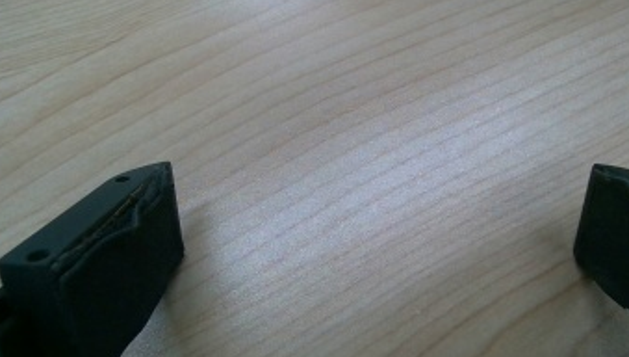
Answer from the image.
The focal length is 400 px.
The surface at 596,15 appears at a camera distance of 0.120 meters.
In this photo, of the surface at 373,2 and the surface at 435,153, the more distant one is the surface at 373,2.
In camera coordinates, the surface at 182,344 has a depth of 0.090 meters.
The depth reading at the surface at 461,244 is 0.095 meters.
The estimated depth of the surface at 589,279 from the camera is 0.090 meters.
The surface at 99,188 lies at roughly 0.074 meters from the camera.
